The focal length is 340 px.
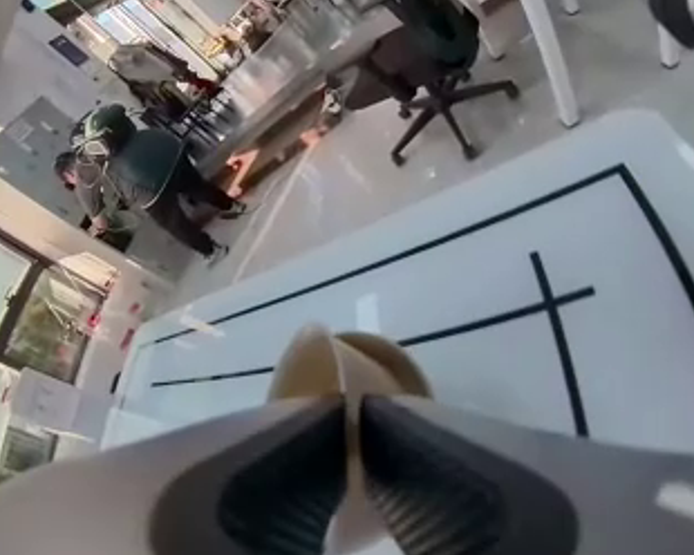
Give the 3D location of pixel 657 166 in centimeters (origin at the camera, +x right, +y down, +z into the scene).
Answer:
(20.7, -6.7, 17.0)

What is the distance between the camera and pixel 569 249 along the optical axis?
0.638ft

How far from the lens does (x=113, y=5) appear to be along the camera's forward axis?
139.92 inches

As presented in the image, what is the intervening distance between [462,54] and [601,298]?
1244 millimetres

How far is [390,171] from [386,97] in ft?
1.69

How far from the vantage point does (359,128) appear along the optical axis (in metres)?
2.08

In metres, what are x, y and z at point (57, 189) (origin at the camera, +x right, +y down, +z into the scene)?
(-2.210, -0.600, 2.046)

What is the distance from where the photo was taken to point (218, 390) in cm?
36.1

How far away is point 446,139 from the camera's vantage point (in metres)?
1.53

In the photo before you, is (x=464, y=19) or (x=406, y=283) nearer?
(x=406, y=283)

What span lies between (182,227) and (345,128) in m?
1.35

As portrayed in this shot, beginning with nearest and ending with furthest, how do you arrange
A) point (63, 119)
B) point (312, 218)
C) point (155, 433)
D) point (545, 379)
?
point (545, 379) < point (155, 433) < point (312, 218) < point (63, 119)

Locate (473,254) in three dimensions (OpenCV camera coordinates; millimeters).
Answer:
(93, -16, 240)

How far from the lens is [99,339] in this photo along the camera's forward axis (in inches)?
89.52

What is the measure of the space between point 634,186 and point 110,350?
300.0 cm

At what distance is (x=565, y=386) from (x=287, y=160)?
2624 mm

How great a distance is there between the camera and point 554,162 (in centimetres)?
22.3

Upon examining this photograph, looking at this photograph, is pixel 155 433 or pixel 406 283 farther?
pixel 155 433

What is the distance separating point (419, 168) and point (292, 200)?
0.96m

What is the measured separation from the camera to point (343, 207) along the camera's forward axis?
1808 mm

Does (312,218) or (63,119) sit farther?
(63,119)

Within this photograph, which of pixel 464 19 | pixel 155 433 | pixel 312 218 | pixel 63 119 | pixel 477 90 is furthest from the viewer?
pixel 63 119

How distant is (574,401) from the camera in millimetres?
162
